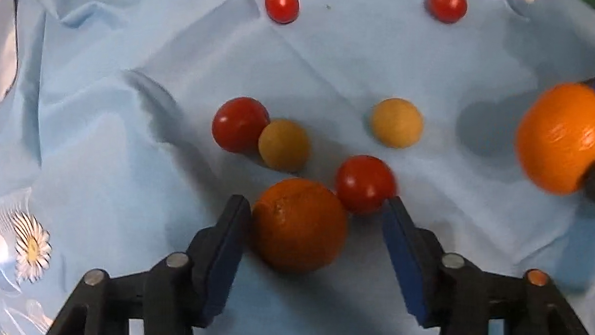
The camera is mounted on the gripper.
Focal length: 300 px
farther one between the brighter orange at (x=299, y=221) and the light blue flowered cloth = light blue flowered cloth
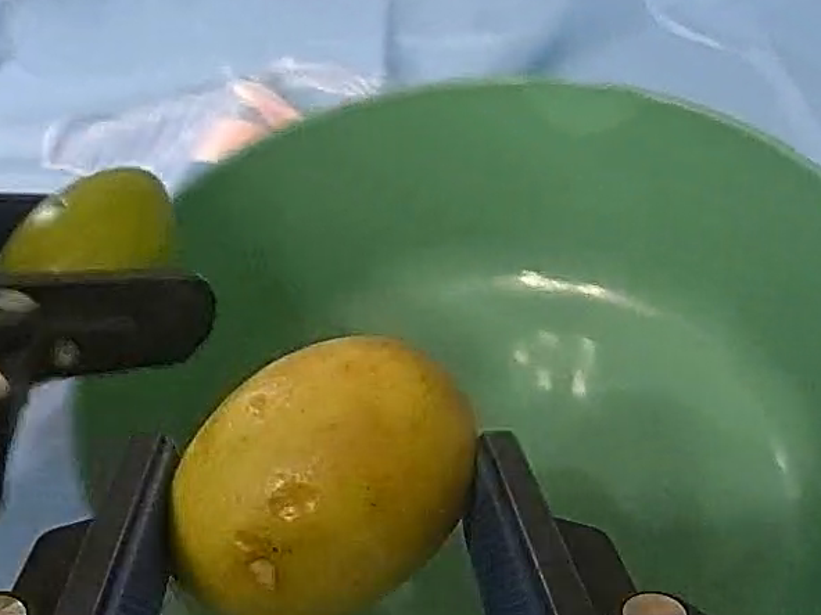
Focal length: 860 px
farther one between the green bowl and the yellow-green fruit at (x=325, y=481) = green bowl
